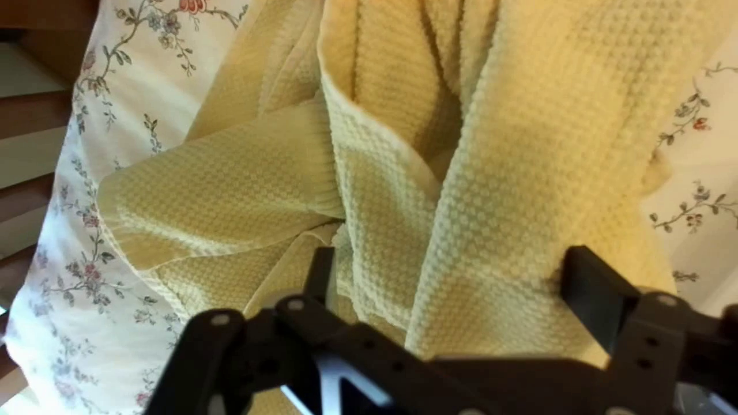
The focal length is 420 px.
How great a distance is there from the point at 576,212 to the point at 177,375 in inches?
5.32

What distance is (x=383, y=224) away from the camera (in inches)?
7.76

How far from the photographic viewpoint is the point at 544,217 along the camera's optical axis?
0.15 metres

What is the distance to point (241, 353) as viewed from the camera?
4.26 inches

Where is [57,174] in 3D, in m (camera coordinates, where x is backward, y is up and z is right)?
(-0.390, 0.033, -0.288)

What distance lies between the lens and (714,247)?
0.995 feet

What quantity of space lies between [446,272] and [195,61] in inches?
10.21

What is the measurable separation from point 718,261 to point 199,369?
0.36 meters

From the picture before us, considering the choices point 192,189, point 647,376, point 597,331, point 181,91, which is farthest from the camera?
point 181,91

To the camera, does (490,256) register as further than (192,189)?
No

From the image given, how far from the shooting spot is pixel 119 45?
326mm

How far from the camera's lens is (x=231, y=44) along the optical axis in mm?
303

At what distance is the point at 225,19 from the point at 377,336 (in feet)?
0.92

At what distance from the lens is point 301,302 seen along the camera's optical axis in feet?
0.38

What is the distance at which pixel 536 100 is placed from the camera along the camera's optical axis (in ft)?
0.51

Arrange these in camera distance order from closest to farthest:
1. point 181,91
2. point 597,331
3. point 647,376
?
point 647,376 < point 597,331 < point 181,91

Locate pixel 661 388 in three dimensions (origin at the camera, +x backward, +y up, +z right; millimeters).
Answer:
(-76, -32, 52)

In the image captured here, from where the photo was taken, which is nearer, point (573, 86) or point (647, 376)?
point (647, 376)

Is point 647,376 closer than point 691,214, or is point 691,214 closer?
point 647,376

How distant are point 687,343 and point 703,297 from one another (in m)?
0.27

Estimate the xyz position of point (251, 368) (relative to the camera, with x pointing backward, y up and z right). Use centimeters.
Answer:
(-11.2, -4.2, -3.1)

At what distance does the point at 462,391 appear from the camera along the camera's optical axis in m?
0.07

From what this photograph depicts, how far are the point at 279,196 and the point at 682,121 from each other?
26.2 centimetres
